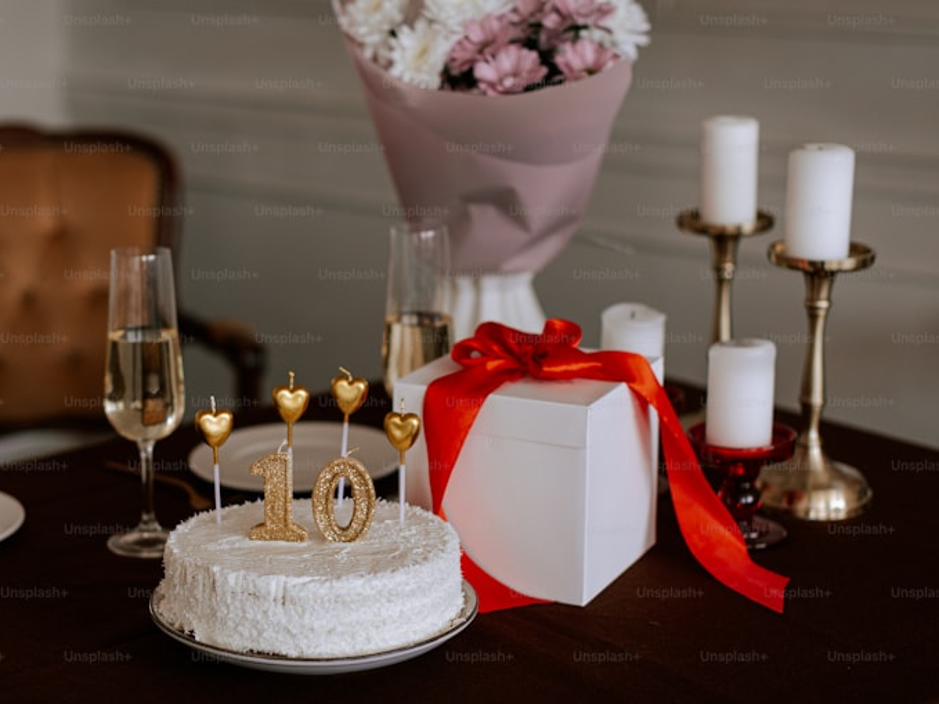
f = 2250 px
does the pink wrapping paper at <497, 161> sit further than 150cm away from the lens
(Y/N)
Y

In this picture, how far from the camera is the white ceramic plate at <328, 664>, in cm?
147cm

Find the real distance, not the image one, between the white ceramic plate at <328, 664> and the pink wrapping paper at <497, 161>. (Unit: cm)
58cm

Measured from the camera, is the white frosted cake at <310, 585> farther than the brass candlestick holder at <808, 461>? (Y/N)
N

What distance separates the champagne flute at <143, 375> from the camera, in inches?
66in

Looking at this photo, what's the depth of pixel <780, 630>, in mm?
1597mm

